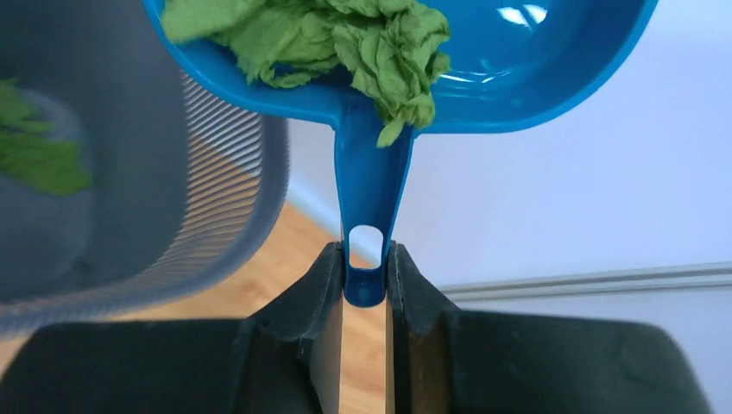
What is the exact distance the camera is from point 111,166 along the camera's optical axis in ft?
1.118

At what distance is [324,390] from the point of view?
7.3 cm

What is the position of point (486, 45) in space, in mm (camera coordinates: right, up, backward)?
(38, 48, -112)

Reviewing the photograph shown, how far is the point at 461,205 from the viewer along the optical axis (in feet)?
1.796

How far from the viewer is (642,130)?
38.1 cm

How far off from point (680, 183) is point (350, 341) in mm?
514

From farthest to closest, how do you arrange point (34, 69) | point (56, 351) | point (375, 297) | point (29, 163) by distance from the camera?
point (29, 163) → point (34, 69) → point (375, 297) → point (56, 351)

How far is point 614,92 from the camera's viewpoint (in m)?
0.354

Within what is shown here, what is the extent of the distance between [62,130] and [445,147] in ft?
1.337

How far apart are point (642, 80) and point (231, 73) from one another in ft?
1.264

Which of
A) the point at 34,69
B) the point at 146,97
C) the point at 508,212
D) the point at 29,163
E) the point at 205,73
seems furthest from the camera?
the point at 508,212

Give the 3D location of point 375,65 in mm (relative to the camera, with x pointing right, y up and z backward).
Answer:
(4, 36, -96)

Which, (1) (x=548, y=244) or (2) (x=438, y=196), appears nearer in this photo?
(2) (x=438, y=196)

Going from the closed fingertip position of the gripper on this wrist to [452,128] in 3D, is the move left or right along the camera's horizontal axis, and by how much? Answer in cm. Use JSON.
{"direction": "right", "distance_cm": 3.1}

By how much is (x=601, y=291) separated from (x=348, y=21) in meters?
0.685

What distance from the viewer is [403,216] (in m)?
0.602

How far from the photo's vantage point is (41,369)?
3.2cm

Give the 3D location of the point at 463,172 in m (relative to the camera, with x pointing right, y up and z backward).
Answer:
(0.133, 0.043, -0.489)

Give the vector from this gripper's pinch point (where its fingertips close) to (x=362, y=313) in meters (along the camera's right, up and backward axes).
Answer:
(0.007, -0.180, -0.526)

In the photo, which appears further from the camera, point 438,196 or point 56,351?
point 438,196

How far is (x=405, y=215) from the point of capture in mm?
597

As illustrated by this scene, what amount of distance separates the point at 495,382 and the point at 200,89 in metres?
0.279

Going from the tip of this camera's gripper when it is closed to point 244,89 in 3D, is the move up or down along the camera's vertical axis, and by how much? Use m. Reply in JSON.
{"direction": "up", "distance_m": 0.051}

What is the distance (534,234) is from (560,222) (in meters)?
0.047

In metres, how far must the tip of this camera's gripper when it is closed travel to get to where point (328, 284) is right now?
0.052

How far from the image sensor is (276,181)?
8.19 inches

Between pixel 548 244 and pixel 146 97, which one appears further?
pixel 548 244
